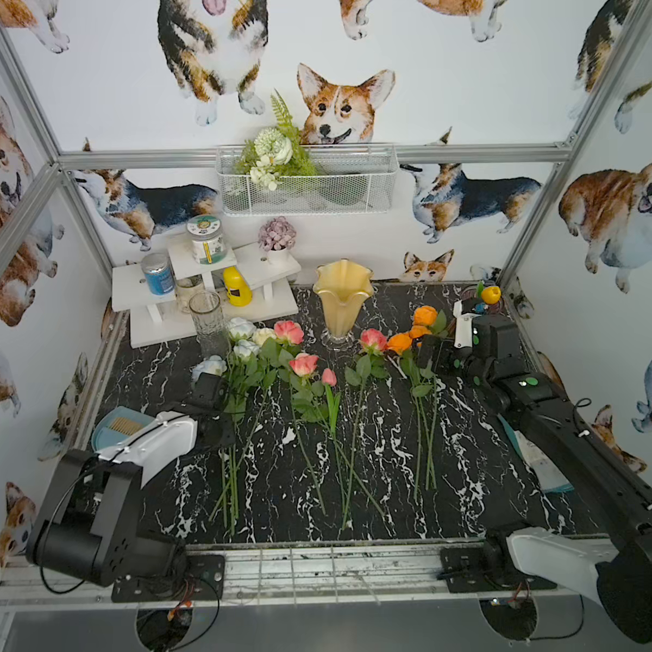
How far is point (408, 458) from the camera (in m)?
0.90
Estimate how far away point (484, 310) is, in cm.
70.3
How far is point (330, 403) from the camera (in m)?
0.96
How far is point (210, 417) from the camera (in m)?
0.69
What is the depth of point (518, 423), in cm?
56.9
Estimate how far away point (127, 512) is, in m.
0.44
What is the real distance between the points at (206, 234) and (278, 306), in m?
0.35
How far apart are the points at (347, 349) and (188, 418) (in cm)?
54.8
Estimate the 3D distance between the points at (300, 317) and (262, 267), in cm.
18.8
